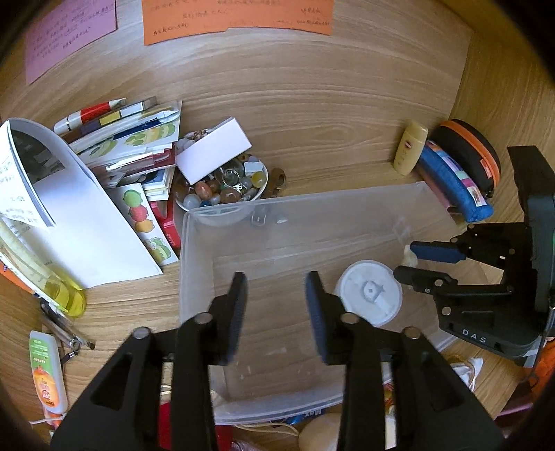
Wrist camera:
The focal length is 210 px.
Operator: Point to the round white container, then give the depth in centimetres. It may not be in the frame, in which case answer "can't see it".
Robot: (369, 291), 17.0cm
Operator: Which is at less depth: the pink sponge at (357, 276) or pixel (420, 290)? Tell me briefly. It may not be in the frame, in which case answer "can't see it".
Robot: can't see it
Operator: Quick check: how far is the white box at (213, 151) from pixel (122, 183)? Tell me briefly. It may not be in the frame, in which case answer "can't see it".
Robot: The distance separating the white box at (213, 151) and pixel (122, 183) is roughly 8.9cm.
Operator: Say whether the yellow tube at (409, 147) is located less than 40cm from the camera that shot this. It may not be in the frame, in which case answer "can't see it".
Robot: yes
